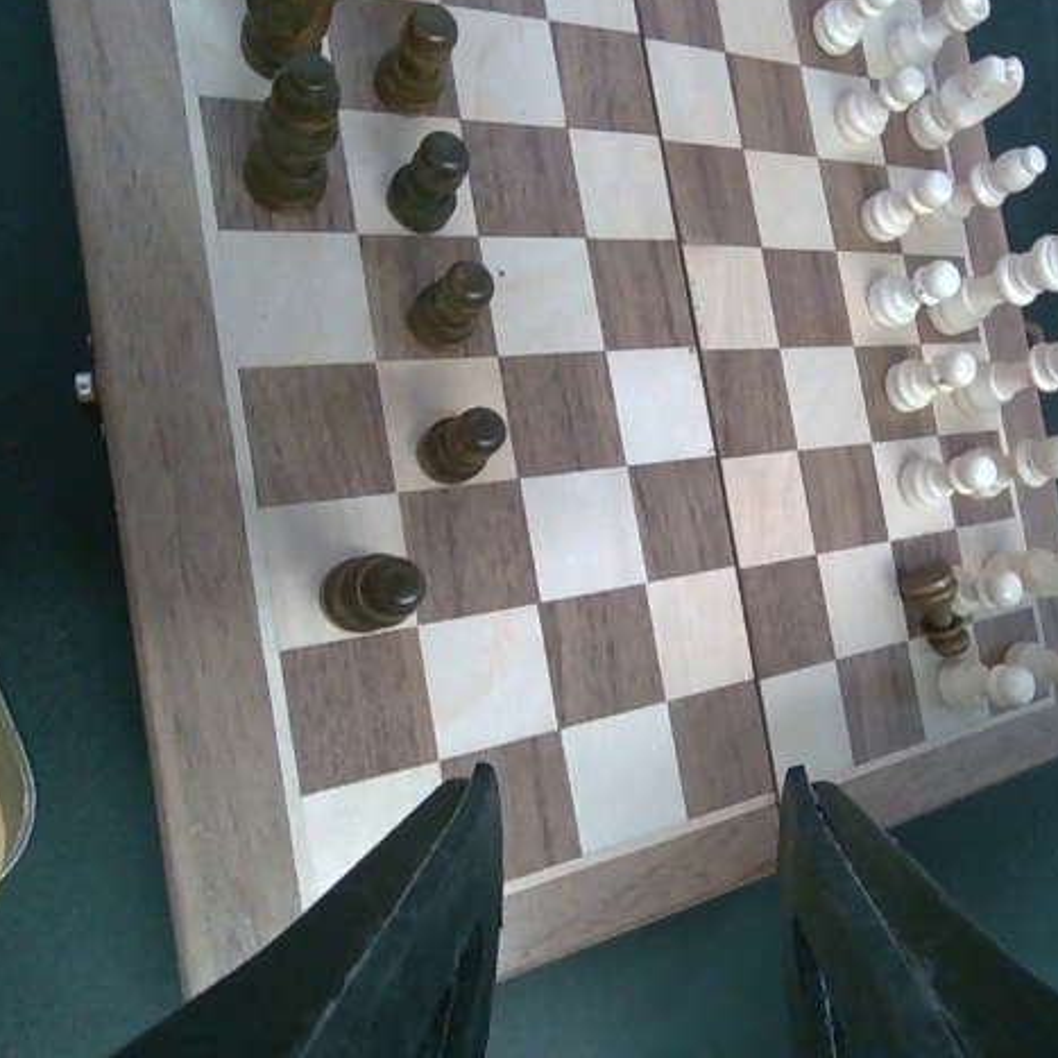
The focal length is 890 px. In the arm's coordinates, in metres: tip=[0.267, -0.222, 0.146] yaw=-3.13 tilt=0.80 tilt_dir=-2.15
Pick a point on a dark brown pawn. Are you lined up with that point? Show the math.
Dark brown pawn: pixel (456, 447)
Going straight down, the gripper lands at: (389, 757)
Error right in the image ≈ 0.005 m
Error up in the image ≈ 0.065 m
Image right, in the arm's axes = (cos(yaw), sin(yaw)) = (cos(-3.13), sin(-3.13)) = (-1.000, -0.012)
Image up, in the arm's axes = (-sin(yaw), cos(yaw)) = (0.012, -1.000)
Move = error right · image right + error up · image up = 0.005 · (-1.000, -0.012) + 0.065 · (0.012, -1.000) = (-0.004, -0.065) m
Target = tip + move = (0.267, -0.222) + (-0.004, -0.065) = (0.263, -0.287) m
Distance to move = √((-0.004)² + (-0.065)²) = 0.065 m
Lined up (within 0.02 m)? 0.065 ≥ 0.02, so no
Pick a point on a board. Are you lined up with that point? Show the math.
Board: pixel (662, 621)
Going straight down, the gripper lands at: (389, 757)
Error right in the image ≈ 0.067 m
Error up in the image ≈ 0.033 m
Image right, in the arm's axes = (cos(yaw), sin(yaw)) = (cos(-3.13), sin(-3.13)) = (-1.000, -0.012)
Image up, in the arm's axes = (-sin(yaw), cos(yaw)) = (0.012, -1.000)
Move = error right · image right + error up · image up = 0.067 · (-1.000, -0.012) + 0.033 · (0.012, -1.000) = (-0.067, -0.034) m
Target = tip + move = (0.267, -0.222) + (-0.067, -0.034) = (0.200, -0.256) m
Distance to move = √((-0.067)² + (-0.034)²) = 0.075 m
Lined up (within 0.02 m)? 0.075 ≥ 0.02, so no
